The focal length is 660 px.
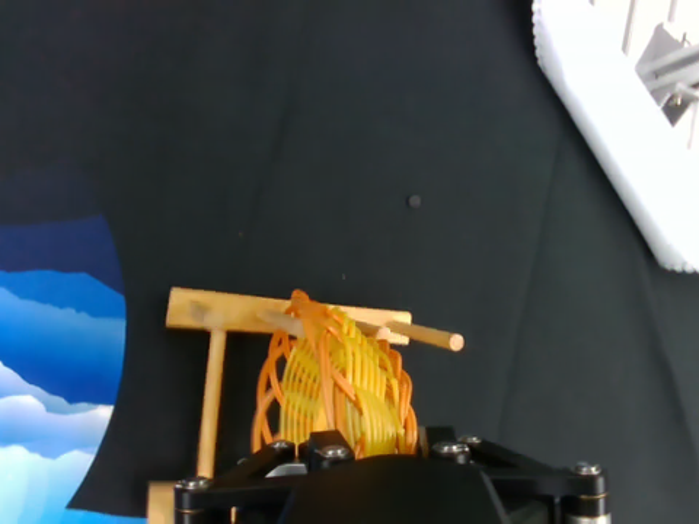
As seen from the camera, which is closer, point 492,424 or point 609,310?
point 492,424

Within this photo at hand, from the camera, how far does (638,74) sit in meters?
0.528

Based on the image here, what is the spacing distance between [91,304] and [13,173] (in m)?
0.085

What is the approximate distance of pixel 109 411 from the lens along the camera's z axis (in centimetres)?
40.3

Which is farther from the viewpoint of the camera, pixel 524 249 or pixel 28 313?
pixel 524 249

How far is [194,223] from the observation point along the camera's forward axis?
0.421m

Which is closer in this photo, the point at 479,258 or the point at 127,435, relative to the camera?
the point at 127,435

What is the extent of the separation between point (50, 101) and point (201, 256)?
0.405 feet

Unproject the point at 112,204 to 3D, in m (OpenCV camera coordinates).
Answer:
(-0.141, -0.034, 0.407)

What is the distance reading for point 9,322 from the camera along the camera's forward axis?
15.31 inches

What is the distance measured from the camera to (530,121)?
497 millimetres

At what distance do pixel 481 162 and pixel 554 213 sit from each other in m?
0.073

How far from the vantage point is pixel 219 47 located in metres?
0.429

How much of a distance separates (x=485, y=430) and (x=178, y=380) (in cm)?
22.1

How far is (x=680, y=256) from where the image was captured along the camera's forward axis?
1.646 ft

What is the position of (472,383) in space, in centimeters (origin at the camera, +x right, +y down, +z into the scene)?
(9.0, 8.9, 47.7)

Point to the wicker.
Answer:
(335, 393)

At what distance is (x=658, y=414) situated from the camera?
526 mm
